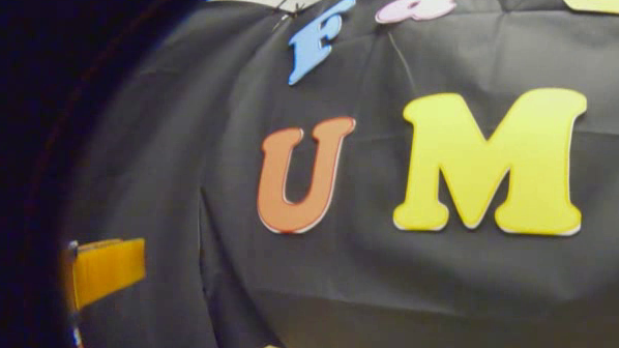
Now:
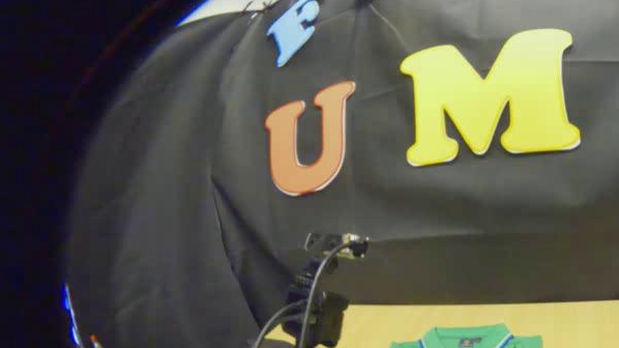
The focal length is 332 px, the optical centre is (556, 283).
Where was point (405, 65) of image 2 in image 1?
[408, 111]
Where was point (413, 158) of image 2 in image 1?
[400, 220]
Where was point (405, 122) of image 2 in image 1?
[398, 177]
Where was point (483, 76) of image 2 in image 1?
[487, 137]
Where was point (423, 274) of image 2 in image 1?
[394, 346]
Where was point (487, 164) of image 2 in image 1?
[476, 239]
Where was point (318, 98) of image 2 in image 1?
[317, 130]
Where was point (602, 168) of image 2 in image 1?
[601, 259]
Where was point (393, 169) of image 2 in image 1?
[378, 227]
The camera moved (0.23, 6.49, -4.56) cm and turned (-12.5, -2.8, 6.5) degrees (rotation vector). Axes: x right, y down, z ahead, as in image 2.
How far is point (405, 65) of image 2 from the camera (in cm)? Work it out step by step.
Same point in image 1: (408, 111)
Lens distortion: too large to triangulate
Depth ≈ 50.2 cm
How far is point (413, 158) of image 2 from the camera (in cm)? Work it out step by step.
Same point in image 1: (400, 220)
Lens distortion: too large to triangulate
Depth ≈ 58.6 cm
